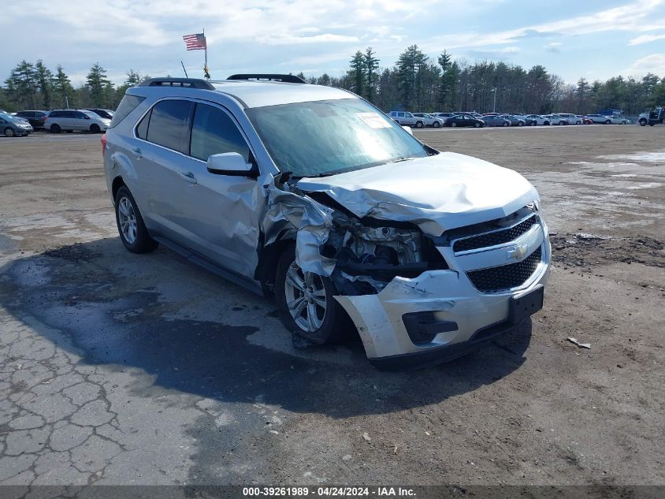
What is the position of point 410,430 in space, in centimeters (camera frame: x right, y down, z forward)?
(46, 106, 331)

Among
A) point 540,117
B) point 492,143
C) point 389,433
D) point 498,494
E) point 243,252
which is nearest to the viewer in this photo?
point 498,494

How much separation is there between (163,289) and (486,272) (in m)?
3.51

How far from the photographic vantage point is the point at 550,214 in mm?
8881

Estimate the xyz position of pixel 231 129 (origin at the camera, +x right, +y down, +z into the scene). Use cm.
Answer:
(-90, -107, 505)

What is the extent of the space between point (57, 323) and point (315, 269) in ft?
8.72

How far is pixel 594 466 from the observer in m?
2.94

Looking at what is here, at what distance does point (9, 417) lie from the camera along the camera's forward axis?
357cm

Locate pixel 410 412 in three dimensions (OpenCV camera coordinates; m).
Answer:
(0.49, 1.01, 3.50)

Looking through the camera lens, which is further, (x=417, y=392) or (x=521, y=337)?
(x=521, y=337)

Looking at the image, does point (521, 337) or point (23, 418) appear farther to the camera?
point (521, 337)

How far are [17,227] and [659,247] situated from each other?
9110 millimetres

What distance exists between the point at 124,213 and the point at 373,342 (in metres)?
4.58

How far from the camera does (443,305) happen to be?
3.61 meters

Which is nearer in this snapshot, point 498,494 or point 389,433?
point 498,494

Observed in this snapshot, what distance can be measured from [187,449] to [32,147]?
93.7ft

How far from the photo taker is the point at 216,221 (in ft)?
16.9

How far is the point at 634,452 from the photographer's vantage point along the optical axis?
303cm

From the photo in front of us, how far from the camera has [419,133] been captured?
43.2 m

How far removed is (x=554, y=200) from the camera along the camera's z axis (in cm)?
1016

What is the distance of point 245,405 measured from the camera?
364cm

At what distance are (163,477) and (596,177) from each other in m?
12.9

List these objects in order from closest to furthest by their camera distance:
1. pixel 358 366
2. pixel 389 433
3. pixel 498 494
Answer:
1. pixel 498 494
2. pixel 389 433
3. pixel 358 366
